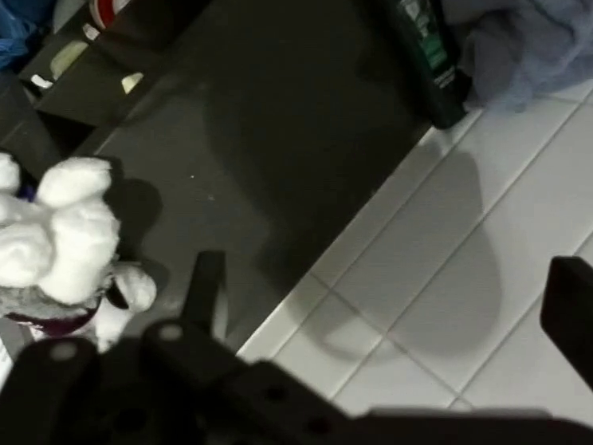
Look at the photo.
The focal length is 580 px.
farther one between the plush doll and the spot at (481,28) = spot at (481,28)
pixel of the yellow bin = no yellow bin in view
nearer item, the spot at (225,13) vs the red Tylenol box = not in the image
